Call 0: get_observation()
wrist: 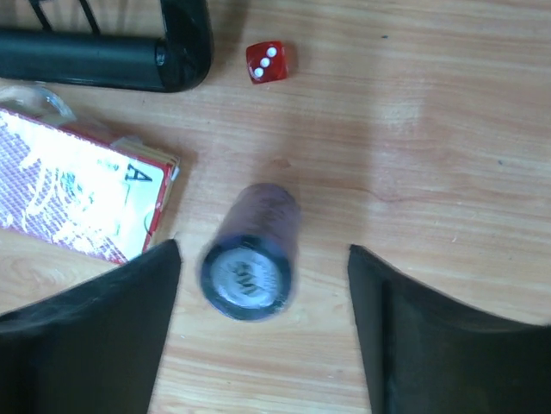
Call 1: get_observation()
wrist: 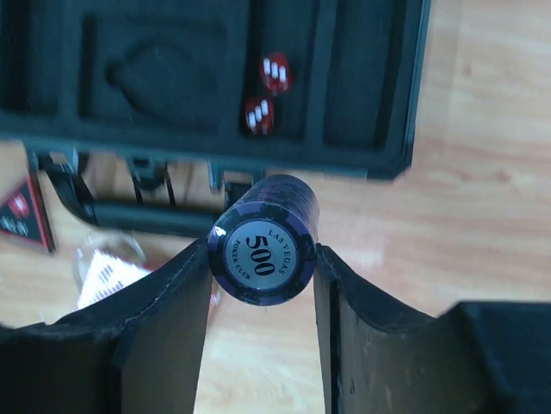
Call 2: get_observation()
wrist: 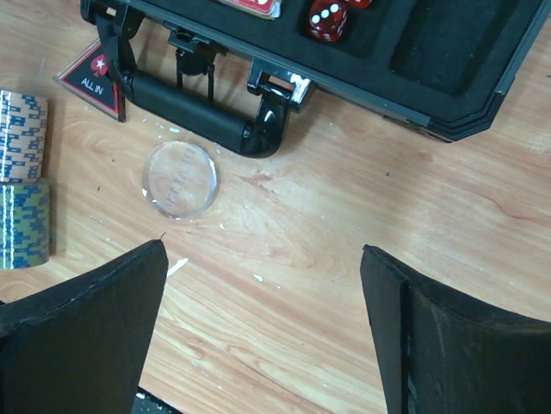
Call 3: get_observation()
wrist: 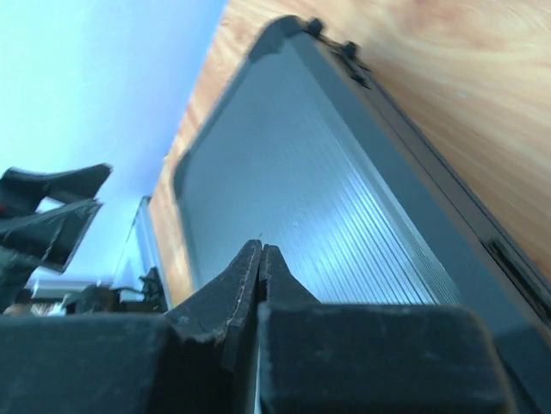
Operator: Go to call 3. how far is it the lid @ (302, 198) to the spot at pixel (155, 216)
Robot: ~23.5 in
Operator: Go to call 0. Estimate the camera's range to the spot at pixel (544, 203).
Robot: Depth: 7.5 in.
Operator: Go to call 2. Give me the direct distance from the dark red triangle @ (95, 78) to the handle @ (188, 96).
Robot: The distance is about 3.5 in.
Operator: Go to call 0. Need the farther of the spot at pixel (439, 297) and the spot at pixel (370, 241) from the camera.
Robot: That's the spot at pixel (370, 241).
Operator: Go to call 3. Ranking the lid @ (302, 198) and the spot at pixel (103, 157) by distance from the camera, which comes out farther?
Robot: My answer is the spot at pixel (103, 157).
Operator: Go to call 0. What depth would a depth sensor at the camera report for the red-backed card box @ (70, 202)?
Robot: Estimated at 7.5 in.
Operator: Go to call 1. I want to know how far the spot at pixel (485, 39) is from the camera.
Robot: I'd say 10.5 in.
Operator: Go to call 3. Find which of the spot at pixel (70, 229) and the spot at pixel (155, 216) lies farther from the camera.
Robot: It would be the spot at pixel (155, 216).
